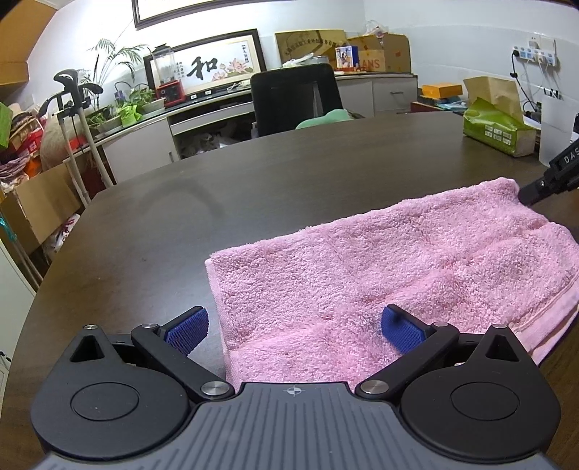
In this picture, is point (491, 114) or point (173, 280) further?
point (491, 114)

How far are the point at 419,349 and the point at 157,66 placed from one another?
1974mm

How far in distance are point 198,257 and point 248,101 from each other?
4.788ft

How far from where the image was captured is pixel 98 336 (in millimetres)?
74

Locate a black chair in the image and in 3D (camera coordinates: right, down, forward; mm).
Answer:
[295,101], at (-5, -724, 1238)

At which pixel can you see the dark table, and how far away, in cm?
(253, 188), 34.3 cm

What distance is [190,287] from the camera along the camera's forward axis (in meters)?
0.21

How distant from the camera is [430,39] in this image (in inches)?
49.02

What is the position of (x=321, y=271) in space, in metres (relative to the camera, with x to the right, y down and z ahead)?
(0.016, 0.017, 0.175)

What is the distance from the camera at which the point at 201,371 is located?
69 millimetres

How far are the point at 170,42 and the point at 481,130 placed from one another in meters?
2.00

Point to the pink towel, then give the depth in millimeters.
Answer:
[380, 275], 168 millimeters

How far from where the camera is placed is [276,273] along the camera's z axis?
17.6cm

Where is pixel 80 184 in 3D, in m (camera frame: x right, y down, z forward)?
(-1.243, -0.345, 1.167)

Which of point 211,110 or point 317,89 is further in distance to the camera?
point 211,110

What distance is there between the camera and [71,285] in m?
0.23

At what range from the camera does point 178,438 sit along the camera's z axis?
0.04 meters

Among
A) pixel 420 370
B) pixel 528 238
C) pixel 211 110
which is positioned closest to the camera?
pixel 420 370

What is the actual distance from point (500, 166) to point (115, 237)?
576 mm

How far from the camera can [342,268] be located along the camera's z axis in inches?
6.92
